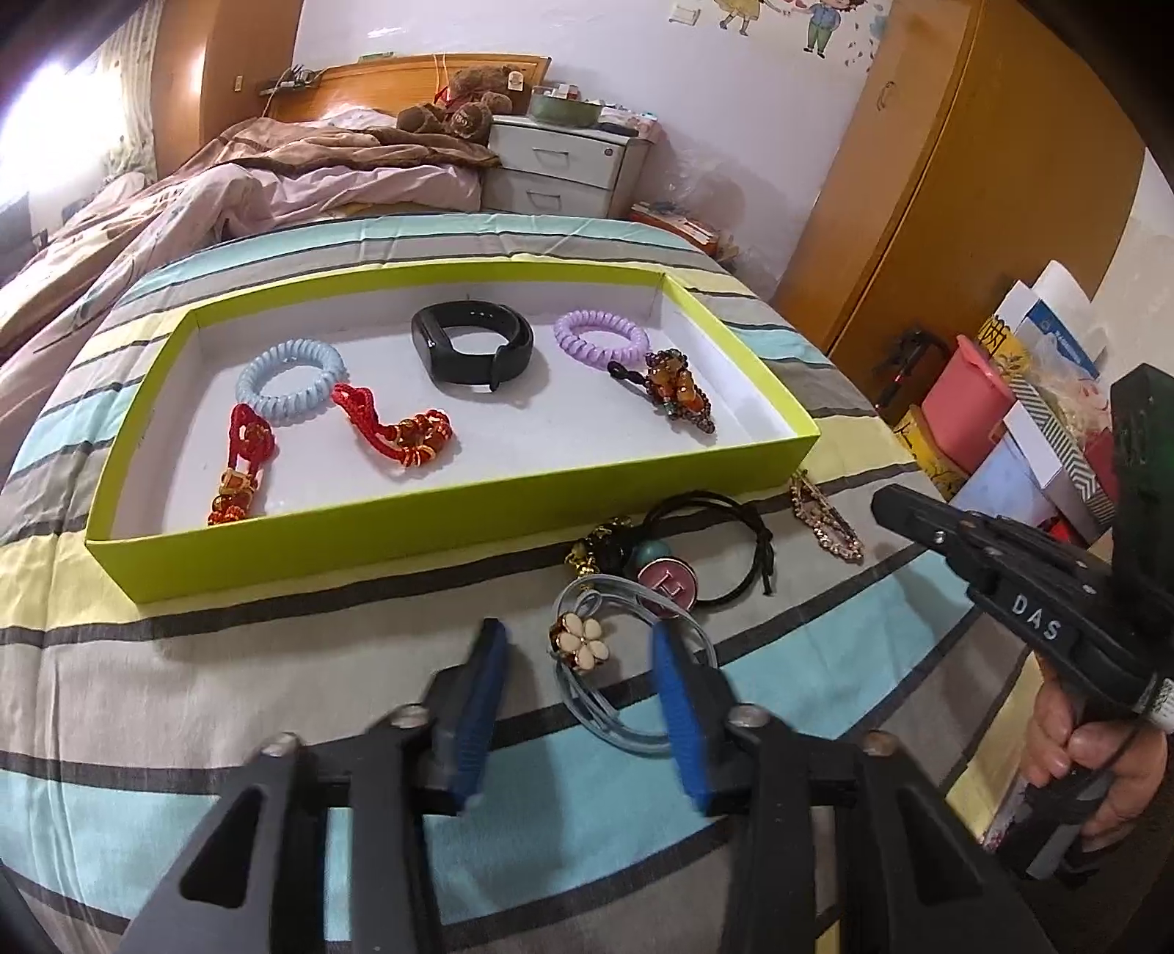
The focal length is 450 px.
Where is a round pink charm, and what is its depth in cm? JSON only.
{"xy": [666, 574], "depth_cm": 14.0}
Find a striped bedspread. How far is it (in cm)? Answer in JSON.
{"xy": [841, 637], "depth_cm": 15.1}
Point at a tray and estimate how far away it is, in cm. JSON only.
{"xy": [564, 448], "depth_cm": 17.8}
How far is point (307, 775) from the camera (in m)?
0.062
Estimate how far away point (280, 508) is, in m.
0.132
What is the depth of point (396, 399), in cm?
17.5
